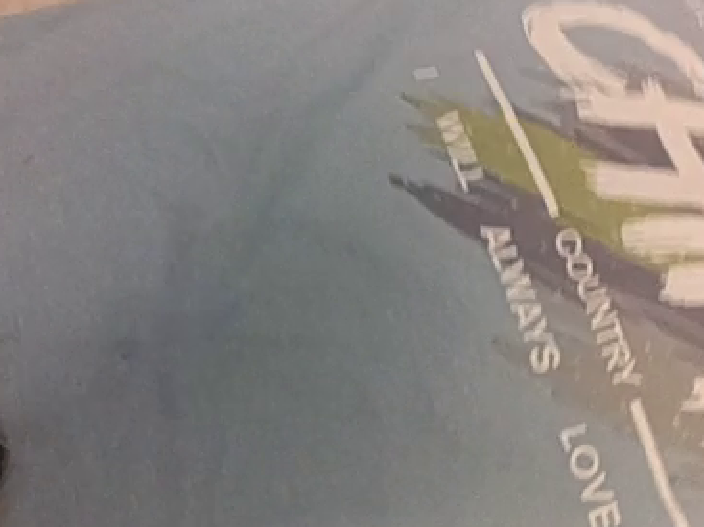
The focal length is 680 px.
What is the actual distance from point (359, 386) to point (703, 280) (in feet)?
0.536

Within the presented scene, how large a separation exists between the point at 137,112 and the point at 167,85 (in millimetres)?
21

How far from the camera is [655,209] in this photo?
297mm

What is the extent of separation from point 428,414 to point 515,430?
35 millimetres

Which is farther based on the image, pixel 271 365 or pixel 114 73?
pixel 114 73

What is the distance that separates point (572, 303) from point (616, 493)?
0.268ft

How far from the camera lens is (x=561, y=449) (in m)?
0.252

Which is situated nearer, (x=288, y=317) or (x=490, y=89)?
(x=288, y=317)

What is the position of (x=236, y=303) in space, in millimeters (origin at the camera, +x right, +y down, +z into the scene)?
(-47, 17, 277)

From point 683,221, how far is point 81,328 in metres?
0.277

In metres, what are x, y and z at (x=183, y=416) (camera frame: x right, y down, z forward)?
(-0.066, 0.060, 0.257)

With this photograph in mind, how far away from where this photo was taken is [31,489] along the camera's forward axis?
243 millimetres

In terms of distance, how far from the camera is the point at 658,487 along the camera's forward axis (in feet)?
0.802

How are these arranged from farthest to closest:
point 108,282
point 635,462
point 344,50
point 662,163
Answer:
point 344,50 → point 662,163 → point 108,282 → point 635,462

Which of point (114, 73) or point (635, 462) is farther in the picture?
point (114, 73)

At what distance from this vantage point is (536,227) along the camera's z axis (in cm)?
29.3

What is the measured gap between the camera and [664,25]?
0.348 meters

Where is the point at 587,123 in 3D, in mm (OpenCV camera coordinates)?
(117, -69, 317)

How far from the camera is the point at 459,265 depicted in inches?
11.22

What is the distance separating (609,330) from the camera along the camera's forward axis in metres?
0.273

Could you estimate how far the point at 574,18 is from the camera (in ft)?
1.143

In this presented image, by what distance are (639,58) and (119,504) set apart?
0.335 metres

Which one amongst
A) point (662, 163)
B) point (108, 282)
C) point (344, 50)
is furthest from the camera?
point (344, 50)
